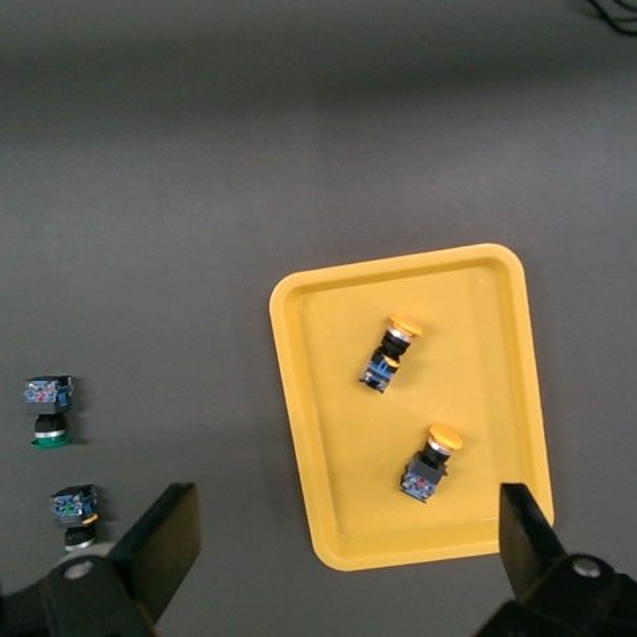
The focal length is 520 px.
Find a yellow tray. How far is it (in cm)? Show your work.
Position in the image: (467, 374)
Edges: (391, 258), (437, 559)
Span in pixels = sqrt((437 - 391)^2 + (559 - 258)^2) = 304 px
Real span ≈ 33.2 cm
Distance from the camera = focal length * real span / span in pixels = 520 * 33.2 / 304 = 56.8 cm
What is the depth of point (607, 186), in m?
0.532
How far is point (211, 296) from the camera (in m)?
0.568
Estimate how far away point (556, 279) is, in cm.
54.7
